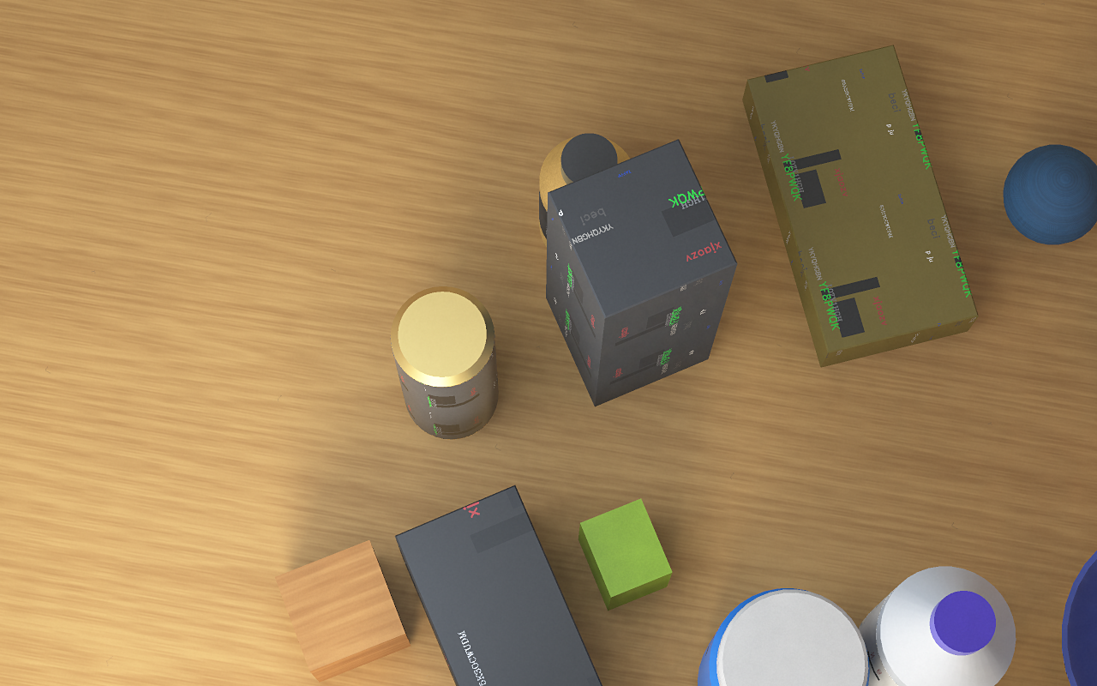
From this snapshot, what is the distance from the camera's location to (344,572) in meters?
1.18

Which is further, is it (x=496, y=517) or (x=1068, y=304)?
(x=1068, y=304)

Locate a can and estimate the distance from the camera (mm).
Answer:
(446,361), 1127 mm

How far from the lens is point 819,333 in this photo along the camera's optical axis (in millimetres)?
1243

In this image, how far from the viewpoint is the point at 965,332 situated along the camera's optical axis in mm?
1272

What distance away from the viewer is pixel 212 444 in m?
1.25

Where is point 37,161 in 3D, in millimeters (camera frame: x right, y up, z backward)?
(-297, 105, -1295)

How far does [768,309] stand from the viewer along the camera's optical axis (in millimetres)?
1275

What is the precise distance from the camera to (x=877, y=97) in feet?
4.17

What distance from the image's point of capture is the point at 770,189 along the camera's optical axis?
1285 millimetres

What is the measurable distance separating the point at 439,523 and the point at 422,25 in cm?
32.2

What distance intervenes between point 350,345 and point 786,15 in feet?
1.06

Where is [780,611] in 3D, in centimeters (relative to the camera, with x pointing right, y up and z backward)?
(11.6, -13.5, -112.0)

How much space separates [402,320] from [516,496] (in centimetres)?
11.4

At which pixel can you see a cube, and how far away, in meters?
(342, 611), 1.176 meters

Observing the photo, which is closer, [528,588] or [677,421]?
[528,588]

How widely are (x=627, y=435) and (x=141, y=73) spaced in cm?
35.7

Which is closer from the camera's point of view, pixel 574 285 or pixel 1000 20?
pixel 574 285

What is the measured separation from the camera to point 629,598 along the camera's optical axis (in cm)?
121.8
